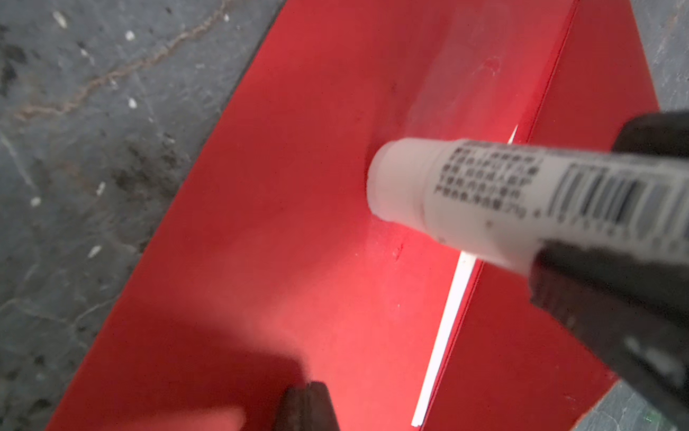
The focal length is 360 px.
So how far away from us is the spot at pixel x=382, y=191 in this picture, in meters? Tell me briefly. The camera is separated from the spot at pixel x=382, y=191 by 0.100 meters.
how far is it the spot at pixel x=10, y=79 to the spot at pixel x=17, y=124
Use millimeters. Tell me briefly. The spot at pixel x=10, y=79 and the spot at pixel x=17, y=124 are 7 millimeters apart.
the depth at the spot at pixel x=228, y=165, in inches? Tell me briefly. In camera coordinates, the spot at pixel x=228, y=165 has a depth of 3.2 inches.
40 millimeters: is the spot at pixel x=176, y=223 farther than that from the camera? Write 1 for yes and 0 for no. 1
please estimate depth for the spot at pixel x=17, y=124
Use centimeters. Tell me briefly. Measured from the camera, the spot at pixel x=17, y=124 is 5.7 centimeters away.
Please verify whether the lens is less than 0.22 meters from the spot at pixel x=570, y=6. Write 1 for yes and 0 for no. 1
